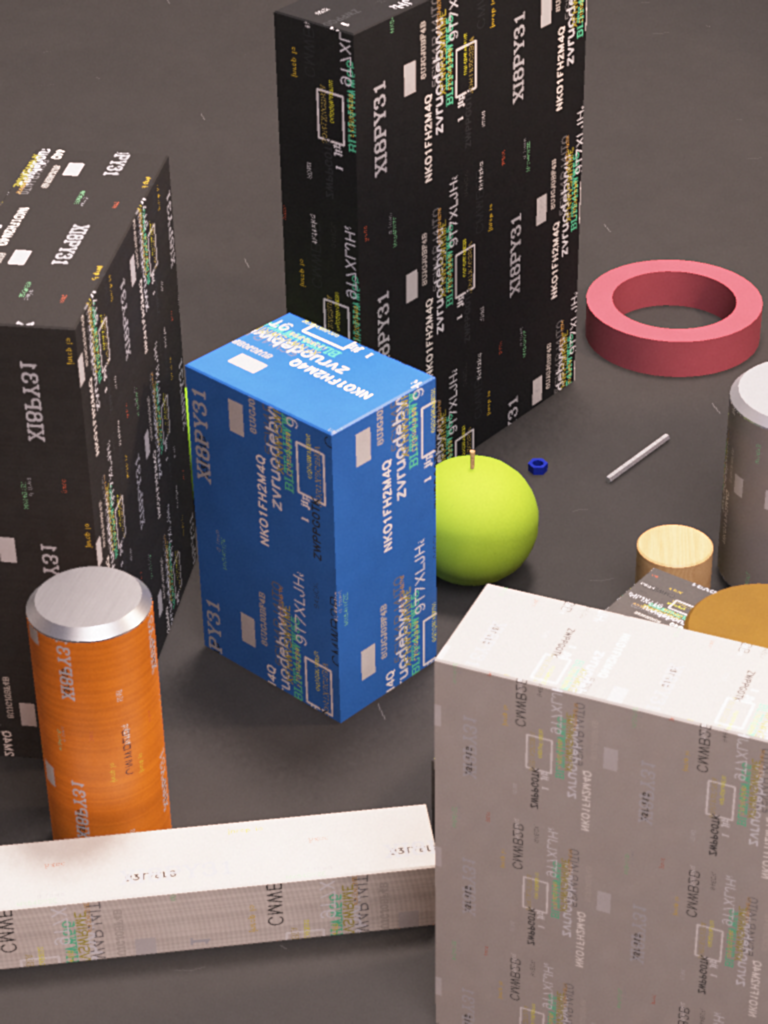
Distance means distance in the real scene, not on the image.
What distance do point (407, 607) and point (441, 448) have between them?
196 mm

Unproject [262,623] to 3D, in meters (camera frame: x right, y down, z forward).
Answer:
(-0.059, 0.054, 1.136)

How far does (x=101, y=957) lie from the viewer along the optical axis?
0.992m

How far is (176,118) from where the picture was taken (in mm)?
1738

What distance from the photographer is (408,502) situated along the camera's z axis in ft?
3.607

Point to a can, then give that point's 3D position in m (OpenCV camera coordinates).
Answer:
(99, 703), at (-0.119, 0.080, 0.983)

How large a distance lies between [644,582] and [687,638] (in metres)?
0.274

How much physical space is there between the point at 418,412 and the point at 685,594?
163 mm

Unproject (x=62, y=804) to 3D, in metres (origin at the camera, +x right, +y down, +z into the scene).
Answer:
(-0.140, 0.127, 1.020)

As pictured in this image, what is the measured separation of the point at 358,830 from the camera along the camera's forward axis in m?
1.008

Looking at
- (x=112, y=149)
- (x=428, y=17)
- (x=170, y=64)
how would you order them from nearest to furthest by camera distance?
(x=428, y=17)
(x=112, y=149)
(x=170, y=64)

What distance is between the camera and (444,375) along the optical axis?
1285 millimetres

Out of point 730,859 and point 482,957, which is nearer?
point 730,859

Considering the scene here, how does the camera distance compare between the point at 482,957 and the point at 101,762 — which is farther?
the point at 101,762

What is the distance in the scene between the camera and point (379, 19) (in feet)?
3.724

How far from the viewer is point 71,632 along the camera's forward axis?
0.966 m

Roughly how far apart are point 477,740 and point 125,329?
0.295 meters

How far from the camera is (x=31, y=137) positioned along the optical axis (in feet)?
5.619
